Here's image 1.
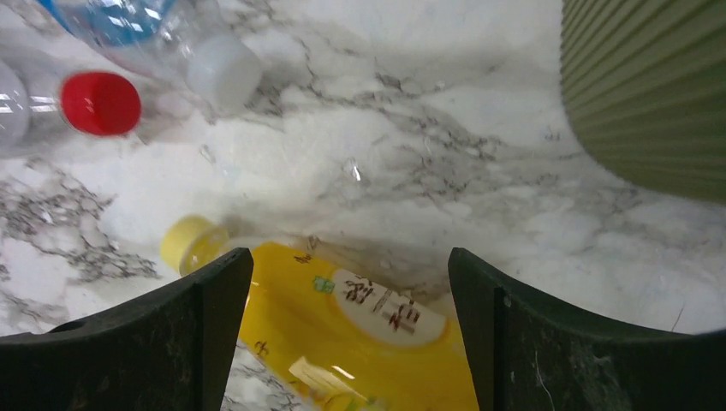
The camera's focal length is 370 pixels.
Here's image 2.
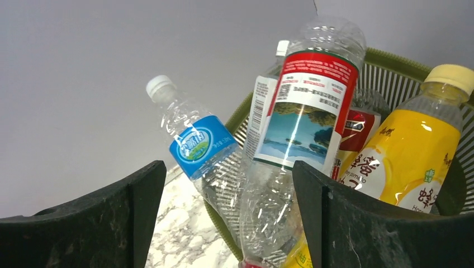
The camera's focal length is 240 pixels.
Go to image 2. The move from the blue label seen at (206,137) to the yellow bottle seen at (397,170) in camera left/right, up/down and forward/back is 14 cm to the right, 2 cm down and 7 cm back.
